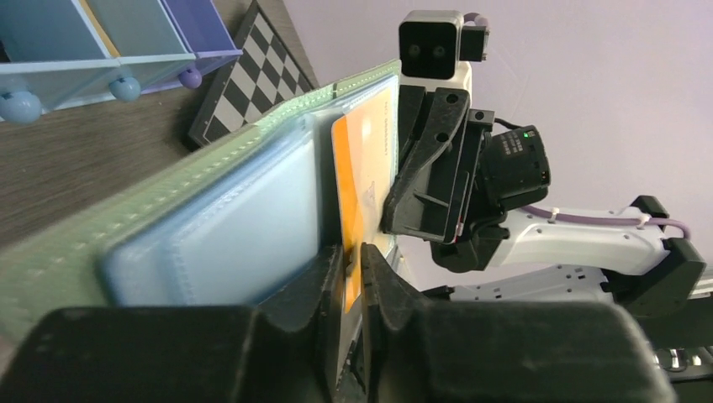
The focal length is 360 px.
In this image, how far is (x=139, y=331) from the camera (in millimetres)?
32

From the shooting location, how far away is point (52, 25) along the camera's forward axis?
20.8 cm

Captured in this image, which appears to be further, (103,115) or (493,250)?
(493,250)

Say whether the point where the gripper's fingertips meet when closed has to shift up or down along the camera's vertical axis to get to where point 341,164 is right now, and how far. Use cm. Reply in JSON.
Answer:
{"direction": "up", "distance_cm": 3.1}

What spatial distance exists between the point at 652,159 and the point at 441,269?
0.477 meters

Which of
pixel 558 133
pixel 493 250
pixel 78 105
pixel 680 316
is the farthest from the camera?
pixel 680 316

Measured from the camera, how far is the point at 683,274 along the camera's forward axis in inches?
14.48

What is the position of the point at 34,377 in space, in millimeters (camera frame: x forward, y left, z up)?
(30, 27, -15)

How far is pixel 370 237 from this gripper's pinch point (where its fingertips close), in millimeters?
14

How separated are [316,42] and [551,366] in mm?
774

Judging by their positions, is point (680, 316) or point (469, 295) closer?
point (469, 295)

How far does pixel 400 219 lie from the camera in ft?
0.613

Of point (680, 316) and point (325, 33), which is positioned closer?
point (325, 33)

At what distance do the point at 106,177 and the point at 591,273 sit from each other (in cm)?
51.7

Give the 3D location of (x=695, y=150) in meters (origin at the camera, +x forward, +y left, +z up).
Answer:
(0.671, -0.633, 0.096)

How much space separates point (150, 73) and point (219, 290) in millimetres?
249

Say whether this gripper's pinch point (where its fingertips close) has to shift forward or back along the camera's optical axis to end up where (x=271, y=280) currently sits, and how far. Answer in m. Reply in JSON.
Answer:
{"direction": "back", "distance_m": 0.050}

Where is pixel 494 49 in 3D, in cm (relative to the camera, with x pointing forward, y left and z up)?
(67.0, -25.6, 28.5)

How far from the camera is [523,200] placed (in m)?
0.328

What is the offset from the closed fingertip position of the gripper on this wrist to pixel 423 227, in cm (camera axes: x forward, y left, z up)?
(8.3, -4.6, 0.2)

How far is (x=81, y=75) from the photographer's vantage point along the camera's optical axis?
200 millimetres

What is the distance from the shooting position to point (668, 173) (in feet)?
2.275

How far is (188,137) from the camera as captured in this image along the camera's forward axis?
327mm

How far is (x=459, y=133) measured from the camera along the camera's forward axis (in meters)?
0.237

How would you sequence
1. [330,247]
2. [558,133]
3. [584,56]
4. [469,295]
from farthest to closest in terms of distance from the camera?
[558,133] → [584,56] → [469,295] → [330,247]

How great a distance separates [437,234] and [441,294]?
33.7 centimetres

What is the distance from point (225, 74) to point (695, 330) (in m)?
1.097
